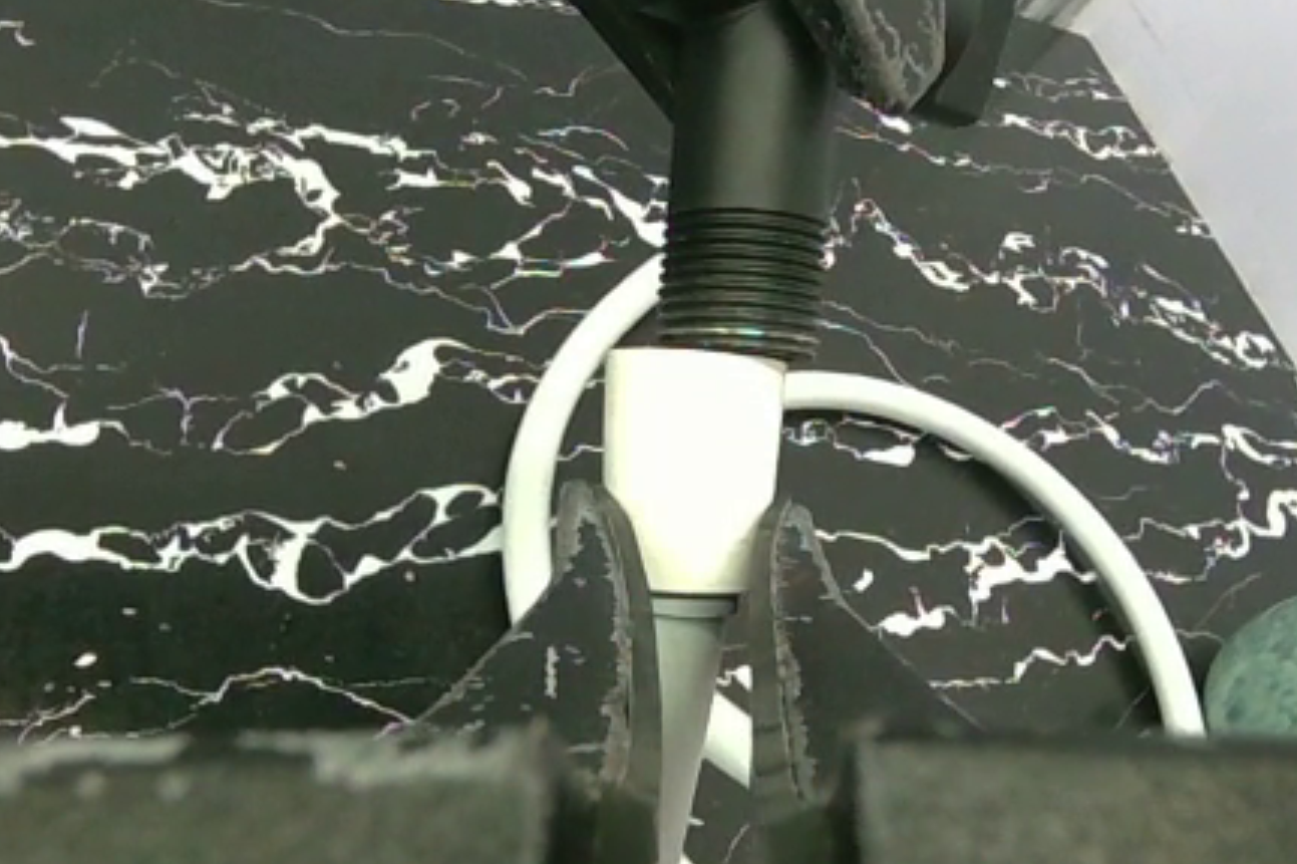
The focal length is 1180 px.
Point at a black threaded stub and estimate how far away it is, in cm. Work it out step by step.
Location: (738, 266)
Opposite edges: (662, 276), (821, 291)
Apparent size = sqrt((821 - 662)**2 + (291 - 276)**2) = 160 px
True size ~ 1.9 cm
Depth = focal length * true size / apparent size = 1180 * 1.9 / 160 = 14.0 cm
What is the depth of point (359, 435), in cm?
35.0
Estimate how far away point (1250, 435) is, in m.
0.607
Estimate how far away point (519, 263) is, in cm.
42.4
